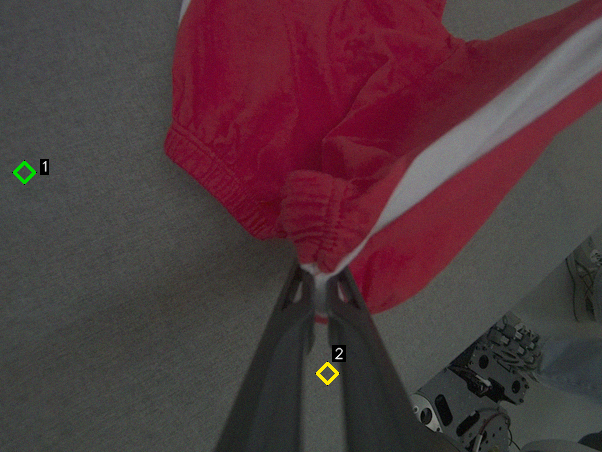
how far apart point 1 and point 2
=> 21.5 centimetres
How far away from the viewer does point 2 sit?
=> 21.4 centimetres
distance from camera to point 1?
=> 16.5 centimetres
